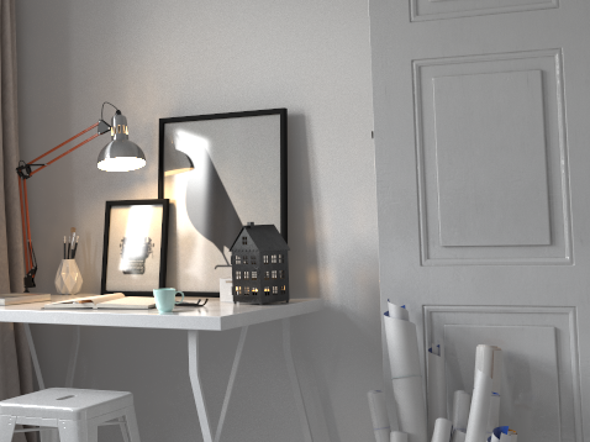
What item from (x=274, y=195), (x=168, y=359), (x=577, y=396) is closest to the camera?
(x=577, y=396)

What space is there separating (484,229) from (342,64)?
71cm

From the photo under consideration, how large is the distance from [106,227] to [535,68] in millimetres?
1556

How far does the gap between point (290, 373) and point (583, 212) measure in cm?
103

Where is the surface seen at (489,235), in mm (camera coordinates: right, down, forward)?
(548, 37, 3217)

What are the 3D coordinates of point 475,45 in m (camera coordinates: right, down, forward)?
(0.52, -0.51, 3.22)

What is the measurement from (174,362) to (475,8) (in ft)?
5.18

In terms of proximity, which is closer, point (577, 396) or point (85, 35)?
point (577, 396)

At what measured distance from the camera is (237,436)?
3728mm

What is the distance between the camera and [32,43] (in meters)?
4.10

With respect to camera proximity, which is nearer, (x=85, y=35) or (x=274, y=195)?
(x=274, y=195)

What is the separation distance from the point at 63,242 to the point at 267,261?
0.91 metres

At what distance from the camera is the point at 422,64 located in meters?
3.27

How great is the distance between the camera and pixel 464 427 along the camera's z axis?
10.4ft

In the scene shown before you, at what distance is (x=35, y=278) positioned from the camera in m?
4.11

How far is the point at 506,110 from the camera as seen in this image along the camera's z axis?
319cm

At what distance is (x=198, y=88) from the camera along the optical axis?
12.4ft

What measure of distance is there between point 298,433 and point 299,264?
543mm

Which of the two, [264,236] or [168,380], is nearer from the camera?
[264,236]

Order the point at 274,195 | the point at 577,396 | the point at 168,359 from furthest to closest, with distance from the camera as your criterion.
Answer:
the point at 168,359 → the point at 274,195 → the point at 577,396

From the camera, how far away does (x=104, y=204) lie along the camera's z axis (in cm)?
396

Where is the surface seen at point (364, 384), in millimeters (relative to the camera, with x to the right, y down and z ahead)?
(212, 507, 3518)

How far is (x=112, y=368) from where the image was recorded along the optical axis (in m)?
3.95
